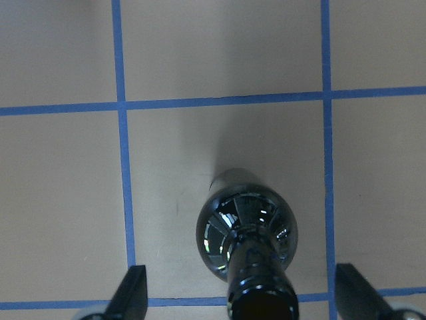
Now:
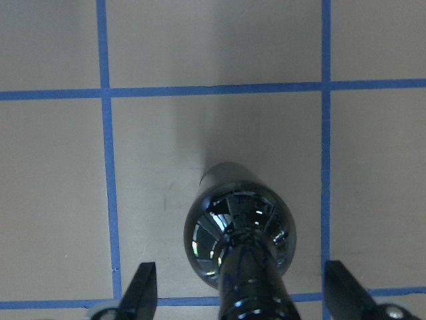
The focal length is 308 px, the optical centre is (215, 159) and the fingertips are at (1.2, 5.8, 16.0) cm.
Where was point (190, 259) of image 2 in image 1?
[203, 255]
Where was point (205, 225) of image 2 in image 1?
[215, 223]
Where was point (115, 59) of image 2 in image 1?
[130, 74]
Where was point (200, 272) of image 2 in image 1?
[211, 267]
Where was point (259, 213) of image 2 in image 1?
[263, 213]
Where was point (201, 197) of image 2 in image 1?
[211, 199]
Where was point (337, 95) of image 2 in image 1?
[338, 103]
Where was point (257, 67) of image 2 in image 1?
[261, 79]
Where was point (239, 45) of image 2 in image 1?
[244, 58]
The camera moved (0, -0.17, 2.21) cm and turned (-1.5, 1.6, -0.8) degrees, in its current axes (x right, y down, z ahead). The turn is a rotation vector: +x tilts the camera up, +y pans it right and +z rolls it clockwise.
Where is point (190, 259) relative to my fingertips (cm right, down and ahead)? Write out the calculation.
Match in image 1: (203, 255)
Lens distortion: small
With the camera's turn undone = (203, 255) rotated by (1.5, -1.6, 0.8) degrees = (193, 246)
Parallax in y = 246 - 259 = -13 px
Pixels from centre = 246 - 159 = 87 px
Depth = (focal length · move down - pixels from centre · move ahead) / parallax = (308 · (-0.17) - 87 · 2.21) / (-13) = (-52.36 - 192.27) / (-13) = -244.63 / (-13) = 18.8 cm
Right of the camera = (x - centre x) · depth / focal length = (190 - 215) · 18.8 / 308 = -1.5 cm
Down from the camera = (y - centre y) · depth / focal length = (259 - 159) · 18.8 / 308 = 6.1 cm
Offset = (right, down, depth) - fingertips = (-1.5, 6.1, 18.8) - (1.2, 5.8, 16.0) = (-2.7, 0.3, 2.8) cm
Between the fingers? no
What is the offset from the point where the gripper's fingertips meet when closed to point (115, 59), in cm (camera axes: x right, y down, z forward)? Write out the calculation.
Match in image 1: (130, 74)
Lens distortion: small
With the camera's turn undone = (130, 74) rotated by (1.5, -1.6, 0.8) degrees = (121, 63)
Parallax in x = 121 - 115 = 6 px, too small to triangulate
Depth by eye ≈ 32.9 cm
Right of the camera = (x - centre x) · depth / focal length = (115 - 215) · 32.9 / 308 = -10.7 cm
Down from the camera = (y - centre y) · depth / focal length = (59 - 159) · 32.9 / 308 = -10.7 cm
Offset = (right, down, depth) - fingertips = (-10.7, -10.7, 32.9) - (1.2, 5.8, 16.0) = (-11.9, -16.5, 16.9) cm
Between the fingers? no
